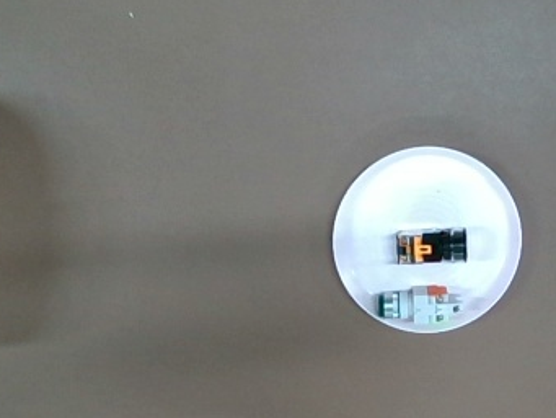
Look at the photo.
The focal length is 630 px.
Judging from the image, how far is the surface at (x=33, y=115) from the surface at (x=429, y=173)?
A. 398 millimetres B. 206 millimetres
A. 398 millimetres
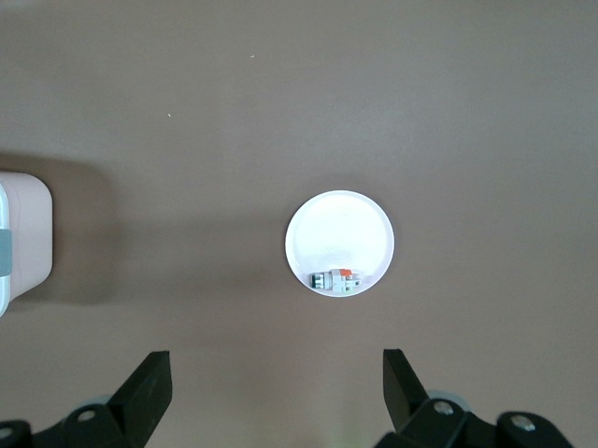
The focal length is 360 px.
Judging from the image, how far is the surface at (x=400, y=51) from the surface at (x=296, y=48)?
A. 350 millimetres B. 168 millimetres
B. 168 millimetres
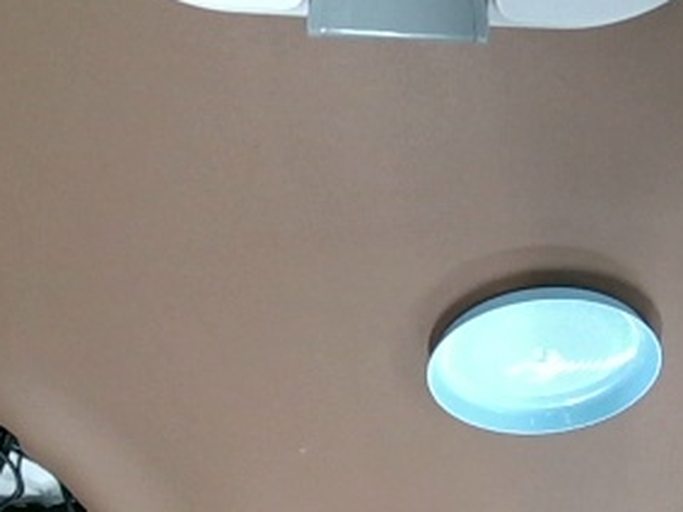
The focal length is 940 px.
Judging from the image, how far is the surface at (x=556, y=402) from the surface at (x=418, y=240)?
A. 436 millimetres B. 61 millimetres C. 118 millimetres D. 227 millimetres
D. 227 millimetres
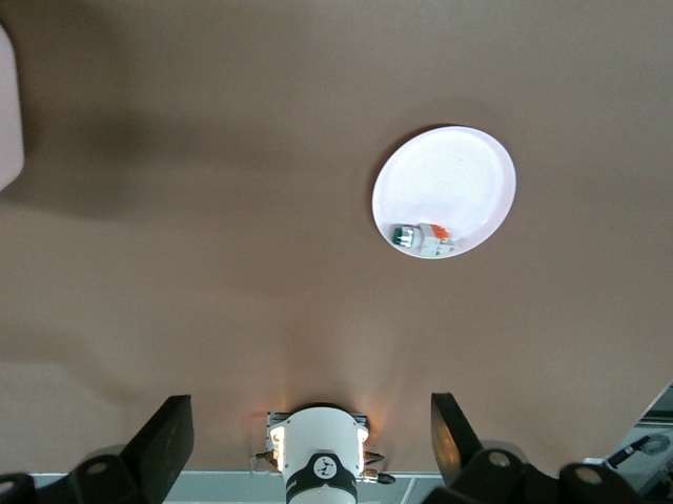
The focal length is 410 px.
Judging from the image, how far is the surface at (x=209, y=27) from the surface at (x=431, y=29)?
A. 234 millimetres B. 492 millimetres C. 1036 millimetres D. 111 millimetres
A. 234 millimetres
